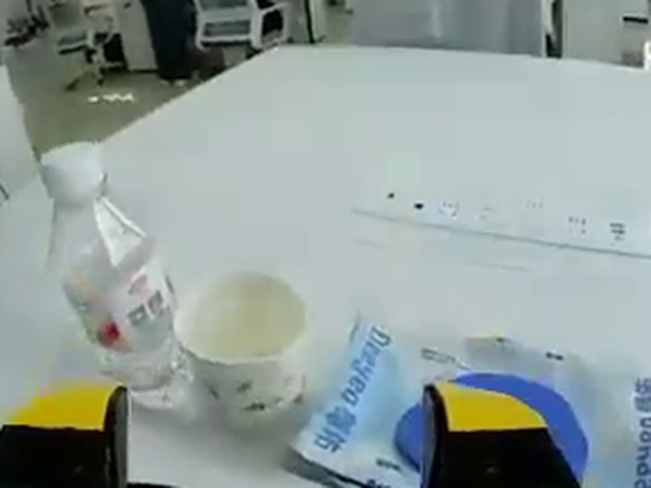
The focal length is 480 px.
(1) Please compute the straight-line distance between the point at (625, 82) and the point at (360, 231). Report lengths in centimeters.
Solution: Somewhere around 61.9 cm.
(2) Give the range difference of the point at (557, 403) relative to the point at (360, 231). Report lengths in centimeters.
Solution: Close to -18.7 cm.
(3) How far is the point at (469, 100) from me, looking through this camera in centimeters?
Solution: It's 66.7 cm away.
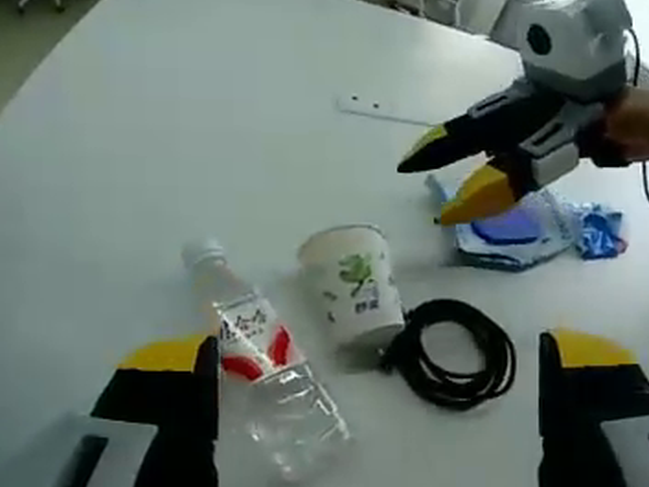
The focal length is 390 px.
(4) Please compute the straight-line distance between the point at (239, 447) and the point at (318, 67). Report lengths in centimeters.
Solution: Somewhere around 54.7 cm.
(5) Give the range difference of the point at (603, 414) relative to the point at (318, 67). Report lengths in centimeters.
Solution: Close to -51.3 cm.
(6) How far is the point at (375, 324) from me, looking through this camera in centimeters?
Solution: It's 25.9 cm away.
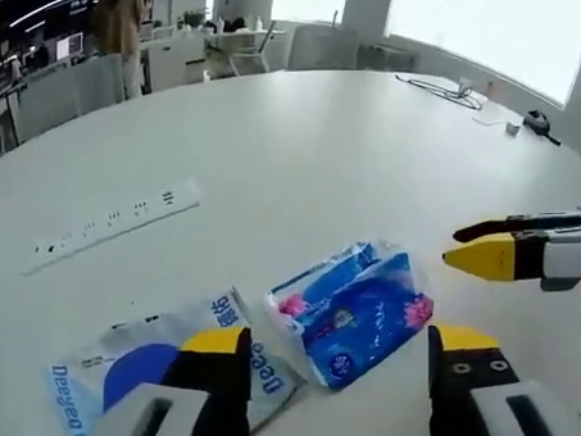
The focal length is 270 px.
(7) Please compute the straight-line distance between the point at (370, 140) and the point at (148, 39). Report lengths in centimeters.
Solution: Somewhere around 400.6 cm.
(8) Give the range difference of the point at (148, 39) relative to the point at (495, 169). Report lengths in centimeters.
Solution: Close to 236.6 cm.
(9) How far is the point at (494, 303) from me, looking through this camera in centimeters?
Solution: It's 22.7 cm away.
